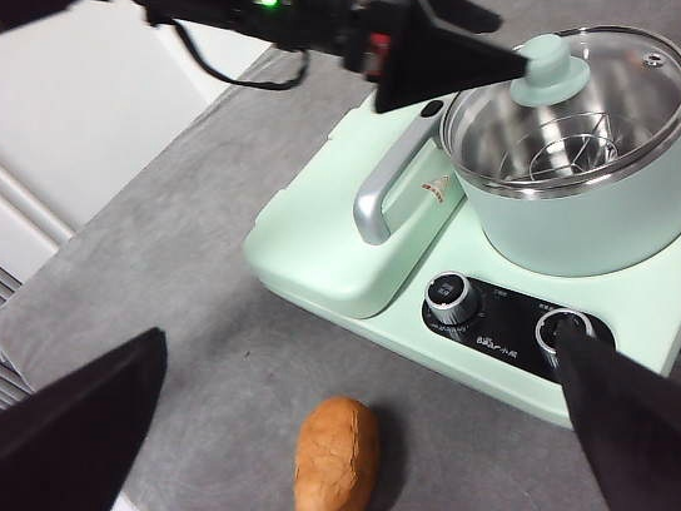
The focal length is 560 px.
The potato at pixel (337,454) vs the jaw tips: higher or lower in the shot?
The potato at pixel (337,454) is lower in the shot.
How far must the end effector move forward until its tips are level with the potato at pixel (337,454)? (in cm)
19.2 centimeters along the approach axis.
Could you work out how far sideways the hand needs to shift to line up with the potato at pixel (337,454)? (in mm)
Close to 16 millimeters to the left.
